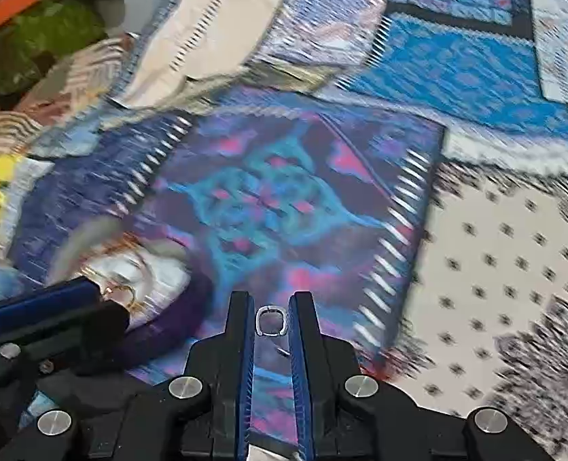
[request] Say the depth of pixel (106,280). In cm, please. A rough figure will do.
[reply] 23 cm.
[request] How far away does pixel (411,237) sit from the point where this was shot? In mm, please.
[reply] 232 mm.
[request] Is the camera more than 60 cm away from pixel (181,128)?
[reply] No.
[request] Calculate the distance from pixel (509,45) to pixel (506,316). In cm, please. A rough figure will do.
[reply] 44 cm.
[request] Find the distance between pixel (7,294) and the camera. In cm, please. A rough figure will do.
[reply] 33 cm.
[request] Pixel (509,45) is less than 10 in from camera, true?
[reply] No.
